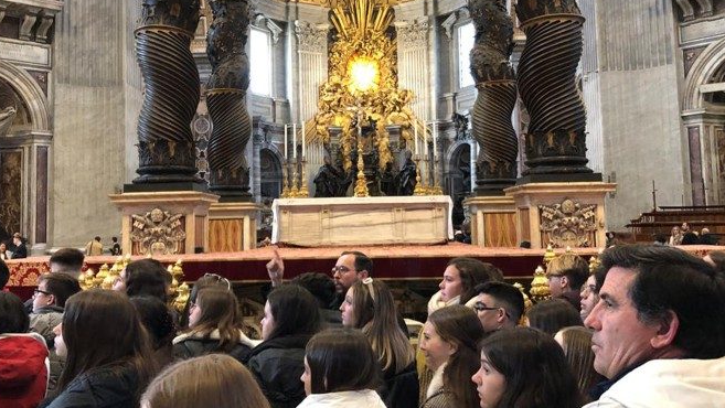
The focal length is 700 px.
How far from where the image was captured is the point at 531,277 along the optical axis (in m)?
5.87

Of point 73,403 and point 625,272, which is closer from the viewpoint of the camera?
point 625,272

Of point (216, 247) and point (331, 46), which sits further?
point (331, 46)

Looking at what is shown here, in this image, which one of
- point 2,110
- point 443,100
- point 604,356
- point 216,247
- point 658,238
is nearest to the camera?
point 604,356

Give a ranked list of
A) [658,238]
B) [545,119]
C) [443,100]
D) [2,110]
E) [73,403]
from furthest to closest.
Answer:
[443,100]
[2,110]
[658,238]
[545,119]
[73,403]

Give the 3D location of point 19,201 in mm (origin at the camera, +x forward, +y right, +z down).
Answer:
(16743, -8283, -66)

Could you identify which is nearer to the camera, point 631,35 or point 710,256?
point 710,256

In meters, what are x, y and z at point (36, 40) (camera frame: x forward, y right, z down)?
(16.84, -7.91, -3.98)

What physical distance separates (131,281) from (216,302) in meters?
1.07

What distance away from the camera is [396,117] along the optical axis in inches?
1073

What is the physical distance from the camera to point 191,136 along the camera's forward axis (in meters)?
7.20

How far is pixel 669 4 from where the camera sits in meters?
17.4

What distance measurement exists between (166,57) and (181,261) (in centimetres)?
236

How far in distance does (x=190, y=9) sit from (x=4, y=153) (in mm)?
11947

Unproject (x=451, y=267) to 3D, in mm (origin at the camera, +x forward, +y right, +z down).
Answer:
(4056, 513, 365)

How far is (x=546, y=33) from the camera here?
6928 millimetres

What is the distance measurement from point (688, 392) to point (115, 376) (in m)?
1.62

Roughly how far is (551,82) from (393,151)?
20.1m

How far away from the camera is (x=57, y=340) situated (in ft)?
8.67

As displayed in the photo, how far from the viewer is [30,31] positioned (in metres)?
16.7

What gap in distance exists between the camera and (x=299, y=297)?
306 cm

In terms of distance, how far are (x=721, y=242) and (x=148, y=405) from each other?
13.1 m

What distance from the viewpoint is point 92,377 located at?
2136 mm
